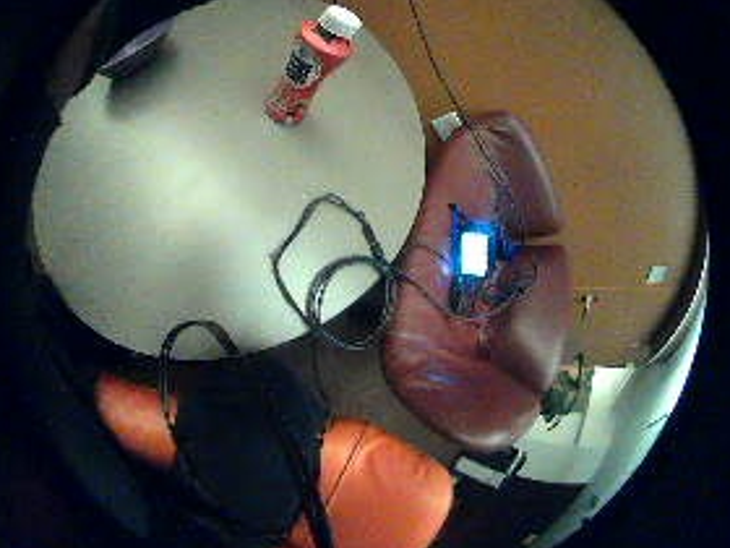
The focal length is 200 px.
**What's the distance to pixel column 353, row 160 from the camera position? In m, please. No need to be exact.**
Around 0.31 m.

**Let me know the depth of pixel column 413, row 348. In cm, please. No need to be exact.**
It's 33 cm away.

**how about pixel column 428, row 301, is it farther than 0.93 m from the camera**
No.

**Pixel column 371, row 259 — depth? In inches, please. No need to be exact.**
Approximately 13 in.

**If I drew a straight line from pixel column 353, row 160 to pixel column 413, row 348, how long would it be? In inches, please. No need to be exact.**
I'd say 13 in.

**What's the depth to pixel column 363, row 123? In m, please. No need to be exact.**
About 0.32 m.

